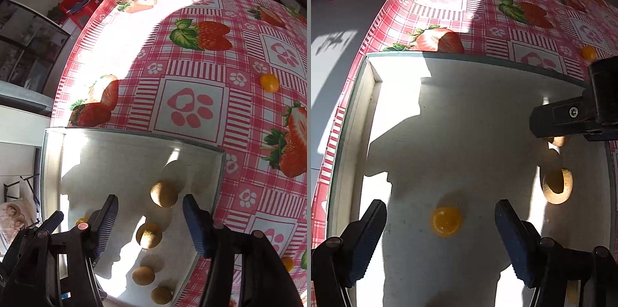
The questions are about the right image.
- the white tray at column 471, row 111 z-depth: 16.2 cm
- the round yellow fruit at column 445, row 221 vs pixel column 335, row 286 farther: the round yellow fruit at column 445, row 221
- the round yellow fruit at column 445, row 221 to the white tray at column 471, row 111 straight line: 9.0 cm
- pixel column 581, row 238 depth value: 14.3 cm
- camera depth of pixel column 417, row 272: 12.0 cm
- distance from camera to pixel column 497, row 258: 13.0 cm
